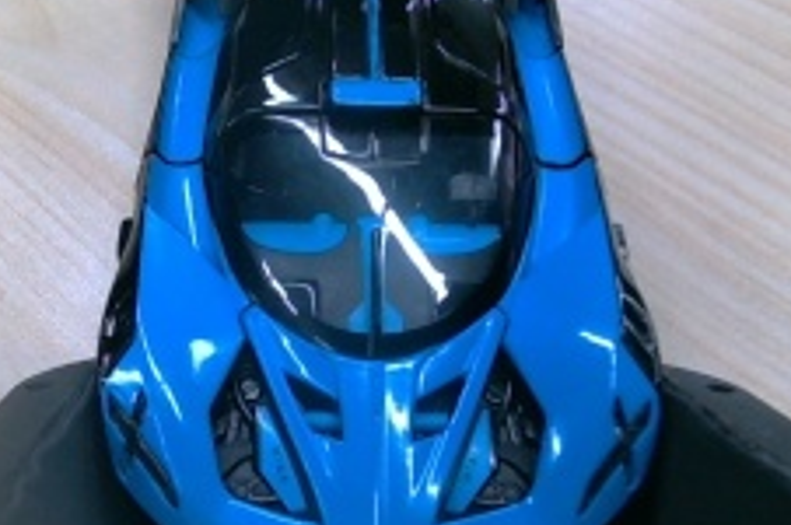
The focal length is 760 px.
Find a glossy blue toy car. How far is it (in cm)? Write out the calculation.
Location: (379, 369)
Edge pixels: (110, 308), (642, 308)
Apparent size = 642 − 110 = 532 px
Actual size ≈ 6.5 cm
Depth = focal length × actual size ÷ apparent size = 760 × 6.5 ÷ 532 = 9.3 cm
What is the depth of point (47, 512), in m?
0.07
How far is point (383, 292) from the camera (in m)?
0.10
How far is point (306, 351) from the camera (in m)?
0.09
